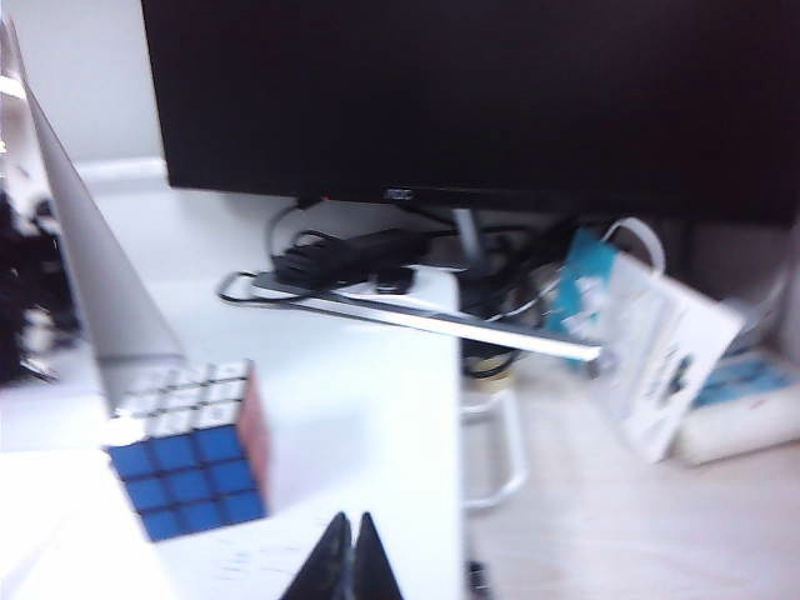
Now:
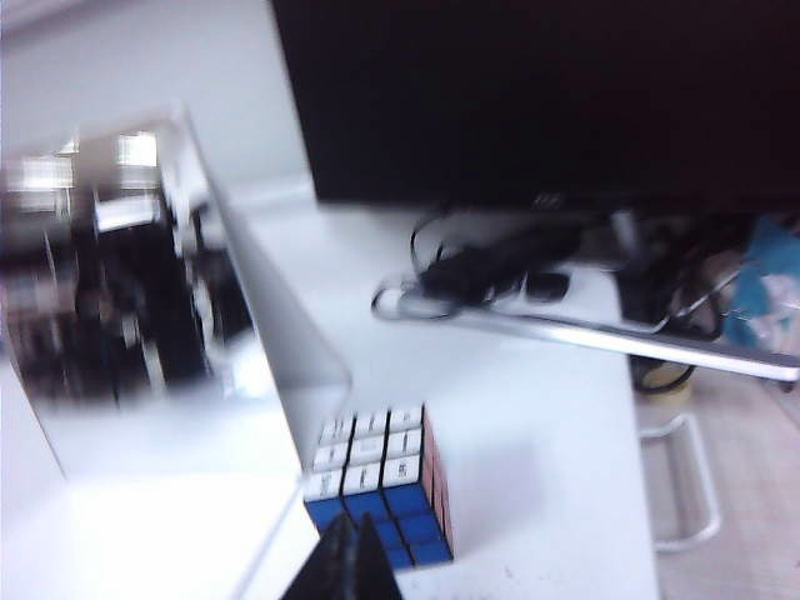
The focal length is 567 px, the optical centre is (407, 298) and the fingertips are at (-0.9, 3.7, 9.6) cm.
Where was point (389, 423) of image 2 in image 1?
[211, 375]
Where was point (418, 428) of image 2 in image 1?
[241, 379]
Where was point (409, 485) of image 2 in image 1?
[221, 428]
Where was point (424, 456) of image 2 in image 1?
[243, 405]
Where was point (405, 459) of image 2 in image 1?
[221, 404]
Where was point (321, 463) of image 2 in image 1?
[130, 411]
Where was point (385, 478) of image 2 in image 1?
[196, 421]
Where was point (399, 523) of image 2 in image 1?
[208, 471]
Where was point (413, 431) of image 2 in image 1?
[235, 382]
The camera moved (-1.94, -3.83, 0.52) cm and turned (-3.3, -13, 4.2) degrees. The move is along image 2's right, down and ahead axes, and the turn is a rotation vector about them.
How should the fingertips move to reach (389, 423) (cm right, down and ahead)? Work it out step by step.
In image 1: (211, 375)
Lens distortion: small
Corrected for the turn = (211, 375) rotated by (3.3, 13, -4.2) degrees = (352, 348)
Disparity in y = 348 - 423 = -75 px
Pixels from centre = 348 - 298 = 50 px
Depth = (focal length × move down - pixels from centre × move ahead) / disparity = (567 × (-3.83) - 50 × 0.52) / (-75) = (-2171.61 - 26) / (-75) = -2197.61 / (-75) = 29.3 cm
Right of the camera = (x - centre x) × depth / focal length = (389 - 407) × 29.3 / 567 = -0.9 cm
Down from the camera = (y - centre y) × depth / focal length = (423 - 298) × 29.3 / 567 = 6.5 cm
From the fingertips = (right, down, depth) - fingertips = (-0.9, 6.5, 29.3) - (-0.9, 3.7, 9.6) = (0.0, 2.8, 19.7) cm
Is that point where the fingertips would close? no
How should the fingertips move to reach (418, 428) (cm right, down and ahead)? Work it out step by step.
In image 1: (241, 379)
Lens distortion: small
Corrected for the turn = (241, 379) rotated by (3.3, 13, -4.2) degrees = (380, 350)
Disparity in y = 350 - 428 = -78 px
Pixels from centre = 350 - 298 = 52 px
Depth = (focal length × move down - pixels from centre × move ahead) / disparity = (567 × (-3.83) - 52 × 0.52) / (-78) = (-2171.61 - 27.04) / (-78) = -2198.65 / (-78) = 28.2 cm
Right of the camera = (x - centre x) × depth / focal length = (418 - 407) × 28.2 / 567 = 0.5 cm
Down from the camera = (y - centre y) × depth / focal length = (428 - 298) × 28.2 / 567 = 6.5 cm
From the fingertips = (right, down, depth) - fingertips = (0.5, 6.5, 28.2) - (-0.9, 3.7, 9.6) = (1.4, 2.8, 18.6) cm
Is that point where the fingertips would close? no
